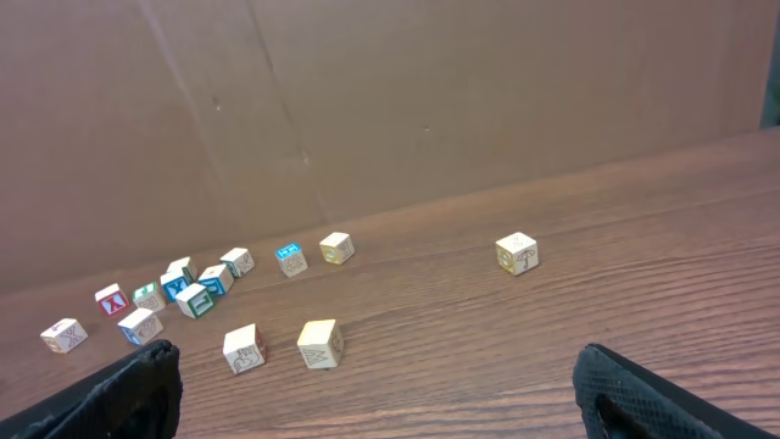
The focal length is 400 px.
Q1. Is the whitish cube at (518, 251) over 0.06 m wide?
A1. nope

Q2. Locate the pale wooden cube at (63, 335) first; is the whitish cube at (518, 251) on its left or right side in the image?
A2. right

Q3. is the whitish cube at (518, 251) down or up from the pale wooden cube at (63, 335) in the frame
A3. up

